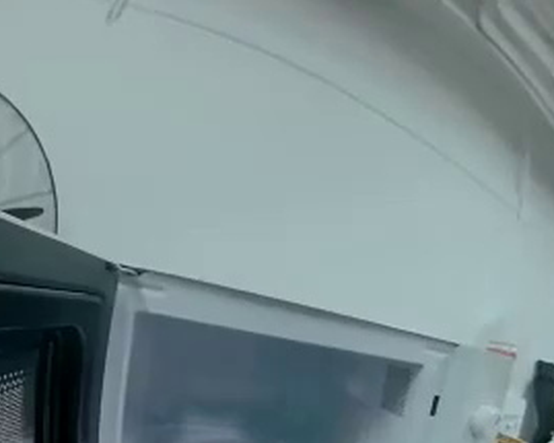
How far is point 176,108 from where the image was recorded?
1.244m

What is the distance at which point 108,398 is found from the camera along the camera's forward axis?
0.186m

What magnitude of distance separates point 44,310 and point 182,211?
1.066m

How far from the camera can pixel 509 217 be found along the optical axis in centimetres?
180.2

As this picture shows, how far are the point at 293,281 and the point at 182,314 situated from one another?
3.363ft

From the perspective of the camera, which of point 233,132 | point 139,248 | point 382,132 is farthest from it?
point 382,132

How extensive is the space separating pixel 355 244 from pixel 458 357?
1.088m

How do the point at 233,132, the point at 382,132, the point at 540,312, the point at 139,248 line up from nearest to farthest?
the point at 139,248 → the point at 233,132 → the point at 382,132 → the point at 540,312

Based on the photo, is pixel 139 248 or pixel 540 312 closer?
pixel 139 248

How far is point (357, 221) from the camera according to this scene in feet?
4.545

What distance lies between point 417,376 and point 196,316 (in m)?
0.233

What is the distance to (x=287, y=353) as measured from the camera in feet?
1.543

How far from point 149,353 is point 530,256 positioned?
7.953 ft

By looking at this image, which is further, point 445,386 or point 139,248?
point 139,248

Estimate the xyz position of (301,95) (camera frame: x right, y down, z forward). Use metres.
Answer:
(0.097, -0.559, 1.438)

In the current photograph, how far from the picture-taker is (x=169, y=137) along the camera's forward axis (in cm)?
120.9

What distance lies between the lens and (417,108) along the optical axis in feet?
5.514

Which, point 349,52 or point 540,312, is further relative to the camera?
point 540,312

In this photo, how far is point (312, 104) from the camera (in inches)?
57.01

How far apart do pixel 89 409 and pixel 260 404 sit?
347 millimetres

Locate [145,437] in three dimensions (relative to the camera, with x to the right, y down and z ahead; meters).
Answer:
(-0.184, 0.261, 0.327)

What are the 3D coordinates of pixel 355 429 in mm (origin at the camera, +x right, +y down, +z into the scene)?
(99, 266, 332)

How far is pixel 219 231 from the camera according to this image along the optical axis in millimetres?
1182
